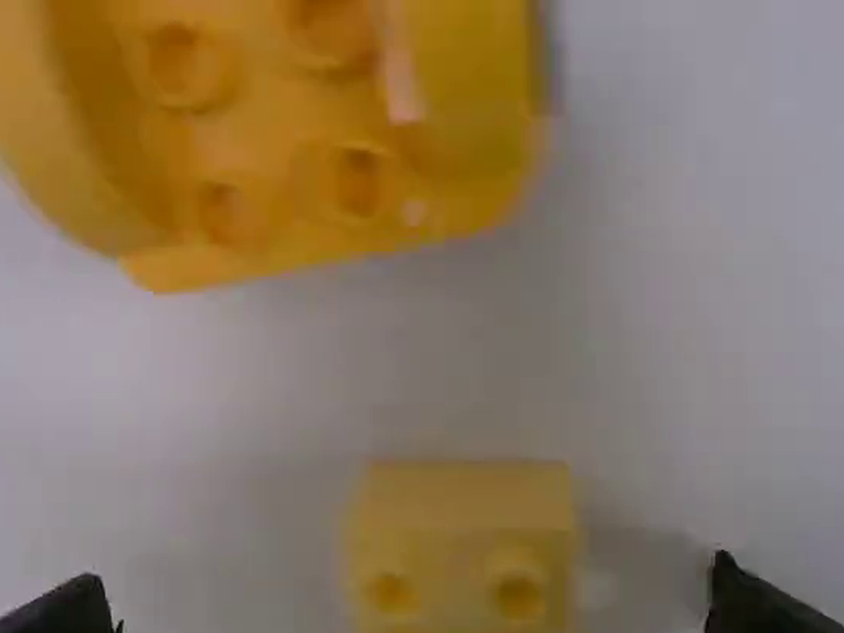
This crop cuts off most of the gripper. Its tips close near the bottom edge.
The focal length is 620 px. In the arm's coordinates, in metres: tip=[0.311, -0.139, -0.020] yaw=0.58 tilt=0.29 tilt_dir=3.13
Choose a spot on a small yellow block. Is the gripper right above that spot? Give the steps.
Small yellow block: pixel (464, 611)
Where the gripper would land: (411, 605)
Offset right in the image: about 0.010 m
Offset up in the image: about 0.006 m
Image right, in the arm's axes = (cos(yaw), sin(yaw)) = (cos(0.58), sin(0.58)) = (0.836, 0.548)
Image up, in the arm's axes = (-sin(yaw), cos(yaw)) = (-0.548, 0.836)
Move = offset right * image right + offset up * image up = 0.010 * (0.836, 0.548) + 0.006 * (-0.548, 0.836) = (0.005, 0.010) m
Target = tip + move = (0.311, -0.139) + (0.005, 0.010) = (0.316, -0.129) m
Distance to move = sqrt(0.005^2 + 0.010^2) = 0.011 m
Lined up (within 0.02 m)? 0.011 < 0.02, so yes
